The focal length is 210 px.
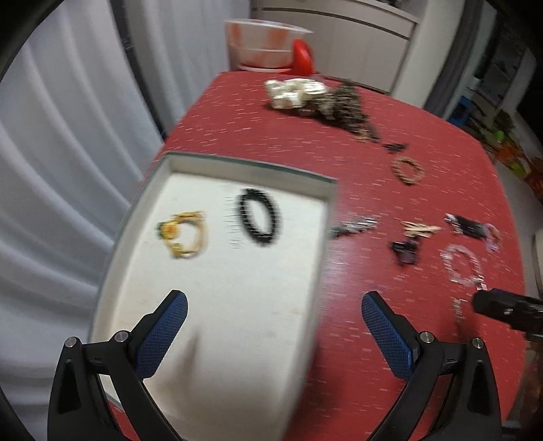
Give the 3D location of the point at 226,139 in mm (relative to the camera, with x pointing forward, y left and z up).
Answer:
(280, 68, 135)

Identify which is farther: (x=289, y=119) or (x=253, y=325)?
(x=289, y=119)

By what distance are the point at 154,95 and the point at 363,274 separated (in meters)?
0.674

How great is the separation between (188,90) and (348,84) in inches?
20.76

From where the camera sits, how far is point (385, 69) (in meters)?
1.096

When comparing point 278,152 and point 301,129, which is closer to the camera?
point 278,152

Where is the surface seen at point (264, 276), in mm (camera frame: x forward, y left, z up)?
(198, 8, -43)

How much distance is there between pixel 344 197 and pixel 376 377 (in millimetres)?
210

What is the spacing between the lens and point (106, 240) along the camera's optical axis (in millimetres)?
341

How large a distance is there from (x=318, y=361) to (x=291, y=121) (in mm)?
326

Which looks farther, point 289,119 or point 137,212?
point 289,119

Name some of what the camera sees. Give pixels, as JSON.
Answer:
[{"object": "black coil band", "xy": [260, 216]}, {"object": "yellow flower tie", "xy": [184, 234]}, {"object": "white tray", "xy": [325, 216]}]

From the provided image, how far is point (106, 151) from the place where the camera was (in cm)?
29.8

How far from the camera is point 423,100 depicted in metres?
1.113

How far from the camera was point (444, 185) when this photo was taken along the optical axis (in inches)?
10.31

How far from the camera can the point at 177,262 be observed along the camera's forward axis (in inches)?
7.90

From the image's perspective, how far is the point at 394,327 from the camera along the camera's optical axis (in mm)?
72

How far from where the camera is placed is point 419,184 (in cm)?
25.8
